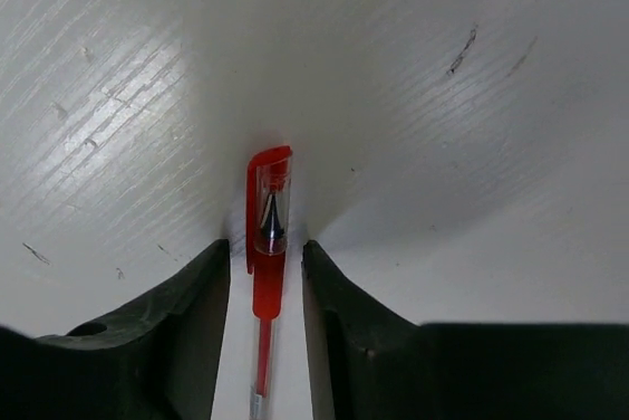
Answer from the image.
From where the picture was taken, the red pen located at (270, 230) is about 13.9 centimetres away.
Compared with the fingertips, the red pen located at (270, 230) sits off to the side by 0.2 centimetres right.
